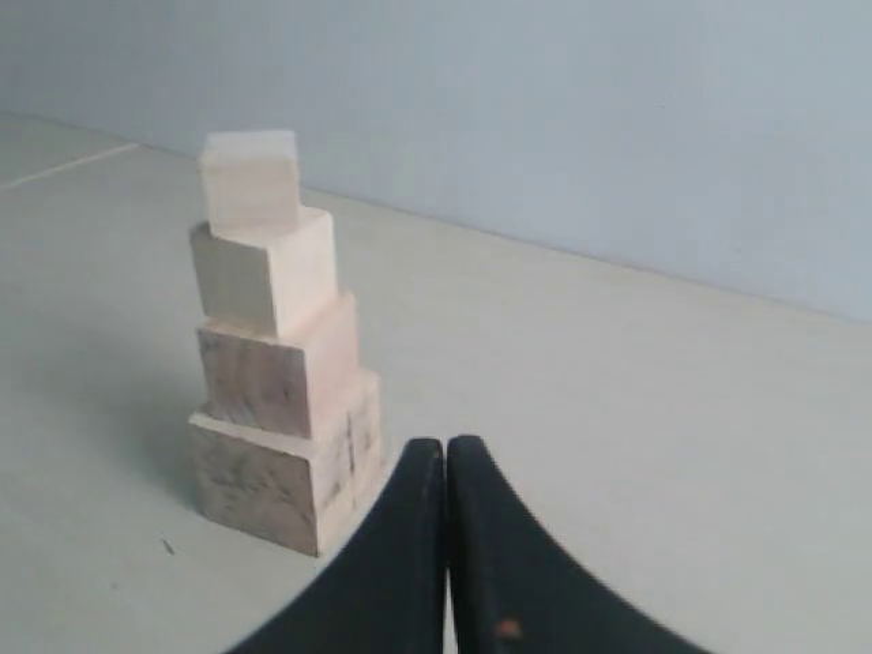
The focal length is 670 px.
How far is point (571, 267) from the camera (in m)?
0.681
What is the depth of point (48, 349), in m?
0.557
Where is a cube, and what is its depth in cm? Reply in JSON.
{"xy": [267, 279], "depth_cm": 31.0}
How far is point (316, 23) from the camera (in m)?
0.736
